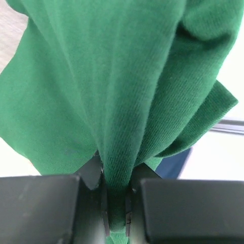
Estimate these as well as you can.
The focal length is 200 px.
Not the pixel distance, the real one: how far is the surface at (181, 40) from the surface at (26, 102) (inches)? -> roughly 7.0 in
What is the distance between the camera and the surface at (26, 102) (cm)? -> Looks like 20.9 cm.
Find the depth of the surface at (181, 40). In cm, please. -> 8.4 cm, roughly.
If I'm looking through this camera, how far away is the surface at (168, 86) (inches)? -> 3.5 in, roughly.
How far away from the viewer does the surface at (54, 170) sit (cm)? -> Roughly 21.2 cm.
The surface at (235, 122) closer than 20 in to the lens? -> Yes
